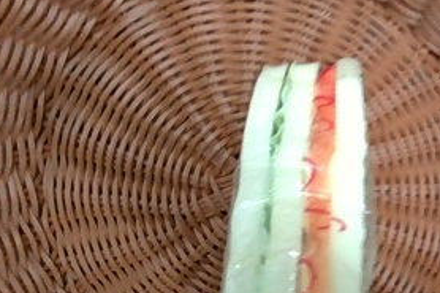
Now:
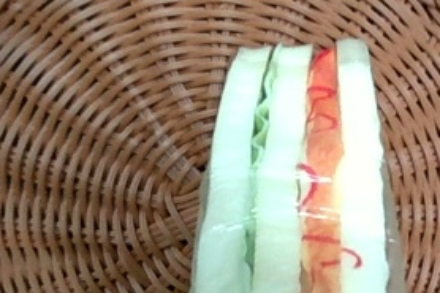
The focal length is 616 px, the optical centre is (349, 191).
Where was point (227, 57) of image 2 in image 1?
[254, 72]
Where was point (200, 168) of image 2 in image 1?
[235, 156]
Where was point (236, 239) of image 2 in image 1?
[258, 211]
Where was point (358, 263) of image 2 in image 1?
[343, 228]
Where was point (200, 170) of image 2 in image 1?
[235, 158]
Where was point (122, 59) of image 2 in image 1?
[176, 74]
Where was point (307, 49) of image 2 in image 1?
[315, 66]
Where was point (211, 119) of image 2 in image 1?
[243, 120]
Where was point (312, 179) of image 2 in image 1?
[312, 168]
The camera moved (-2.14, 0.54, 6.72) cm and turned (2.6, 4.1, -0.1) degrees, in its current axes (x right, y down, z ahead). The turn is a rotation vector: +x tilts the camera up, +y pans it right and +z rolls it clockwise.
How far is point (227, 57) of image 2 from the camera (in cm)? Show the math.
Same point in image 1: (254, 72)
Lens distortion: small
Without the rotation = (254, 72) rotated by (-2.6, -4.1, 0.1) degrees = (209, 99)
Disparity in y = 99 - 57 = 42 px
Pixels from centre = 99 - 191 = -92 px
Depth = (focal length × move down - pixels from centre × move ahead) / disparity = (616 × 0.54 - (-92) × 6.72) / 42 = (332.64 - (-618.24)) / 42 = 950.88 / 42 = 22.6 cm
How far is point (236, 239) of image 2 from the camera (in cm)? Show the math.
Same point in image 1: (258, 211)
Lens distortion: small
Without the rotation = (258, 211) rotated by (-2.6, -4.1, 0.1) degrees = (212, 239)
Disparity in x = 212 - 236 = -24 px
Pixels from centre = 212 - 349 = -137 px
Depth = (focal length × move right - pixels from centre × move ahead) / disparity = (616 × (-2.14) - (-137) × 6.72) / (-24) = (-1318.24 - (-920.64)) / (-24) = -397.6 / (-24) = 16.6 cm
